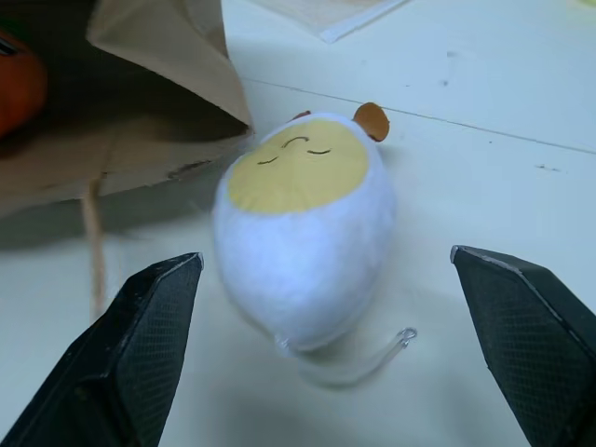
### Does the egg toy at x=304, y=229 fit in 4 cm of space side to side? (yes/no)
no

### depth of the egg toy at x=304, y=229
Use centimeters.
11.3

